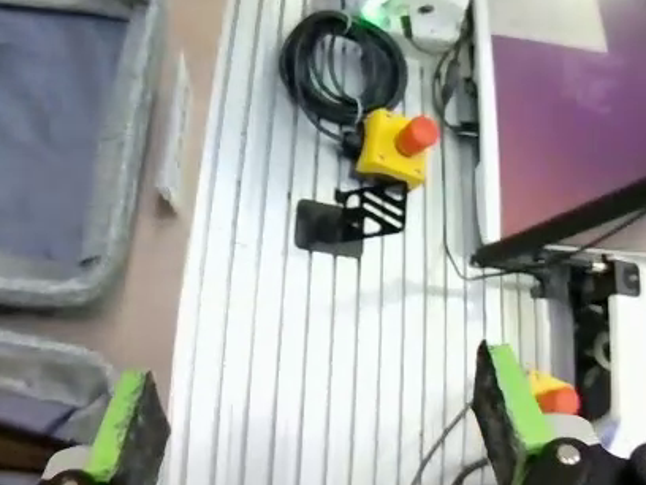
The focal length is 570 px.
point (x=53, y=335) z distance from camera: 15.4 inches
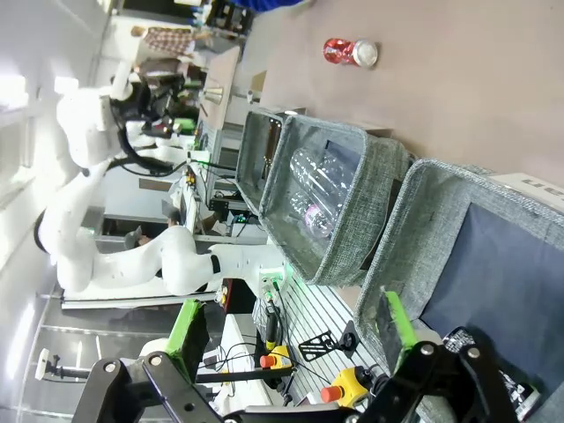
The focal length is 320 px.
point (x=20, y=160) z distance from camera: 95.3 inches
